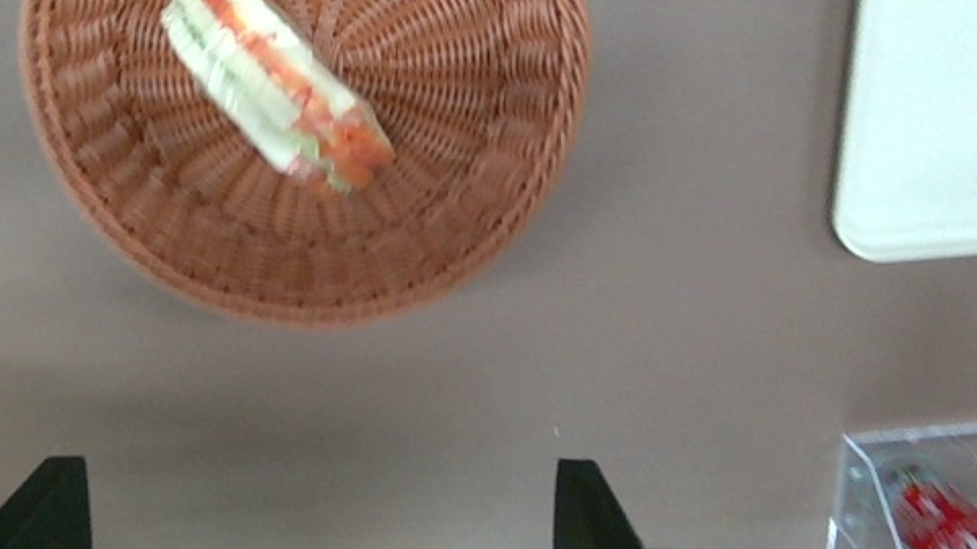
The gripper-frame move from the fingertips to the reddish-brown wicker basket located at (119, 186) is 5.4 inches left, 0.9 inches up and 11.4 inches forward.
Before approaching the sandwich, the arm must first move 1.5 inches left and 3.3 inches up.
In the pointing direction, the distance still to close between the jaws and the sandwich is 8.4 inches.
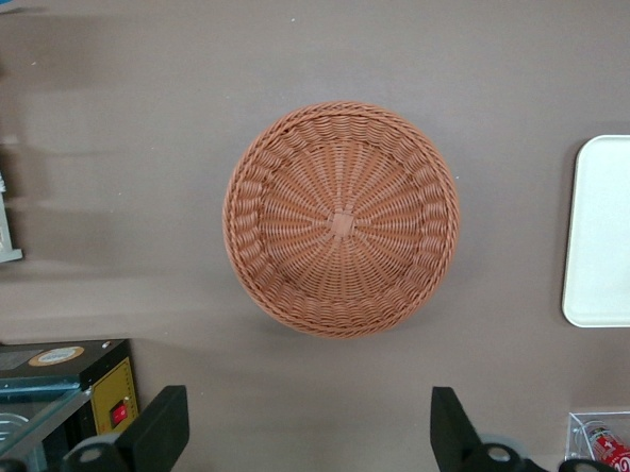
The gripper-frame move from the fingertips to the empty basket located at (341, 219) is 0.4 inches right, 1.7 inches up and 15.6 inches forward.
